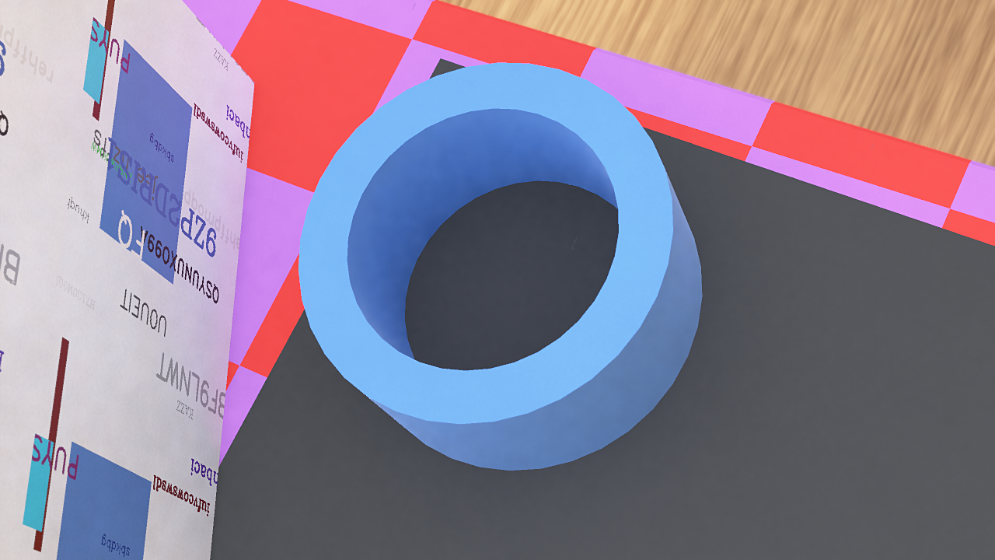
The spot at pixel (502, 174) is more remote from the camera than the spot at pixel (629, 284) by 68 millimeters.
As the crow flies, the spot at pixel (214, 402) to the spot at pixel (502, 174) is 111 millimeters.
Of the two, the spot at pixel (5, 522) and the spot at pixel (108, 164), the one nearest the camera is the spot at pixel (5, 522).
